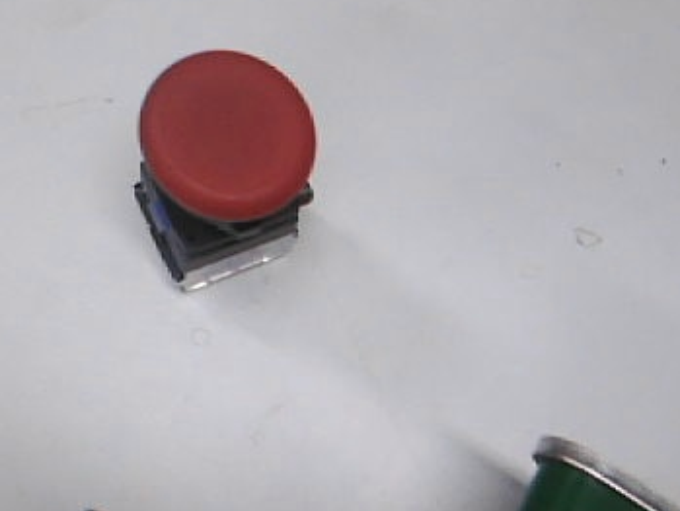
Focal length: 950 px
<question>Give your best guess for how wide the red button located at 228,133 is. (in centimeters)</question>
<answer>Best guess: 3.7 centimeters.</answer>
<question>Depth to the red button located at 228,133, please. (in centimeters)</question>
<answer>Approximately 20.9 centimeters.</answer>
